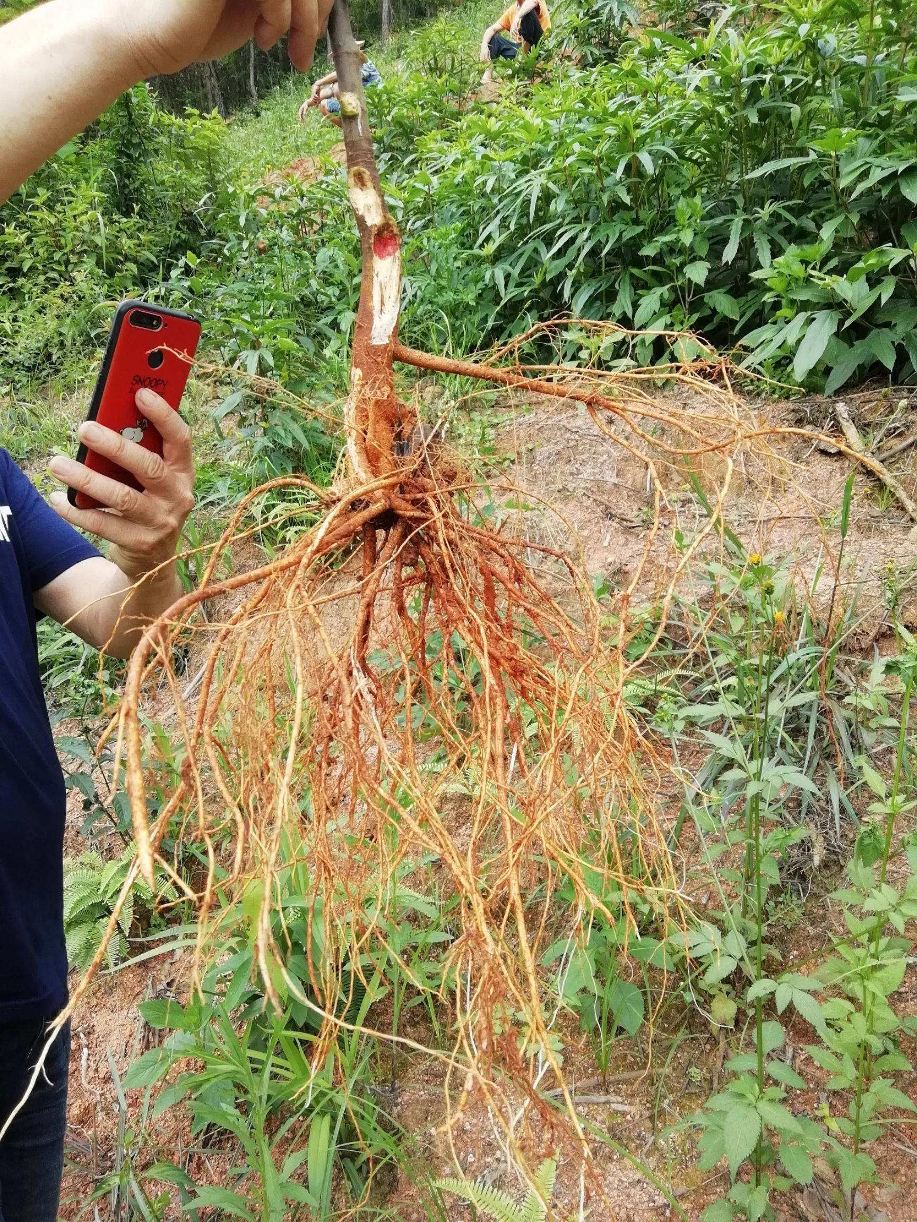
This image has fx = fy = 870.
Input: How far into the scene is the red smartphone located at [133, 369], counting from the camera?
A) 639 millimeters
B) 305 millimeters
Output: A
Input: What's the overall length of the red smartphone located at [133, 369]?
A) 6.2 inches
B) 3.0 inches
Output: A
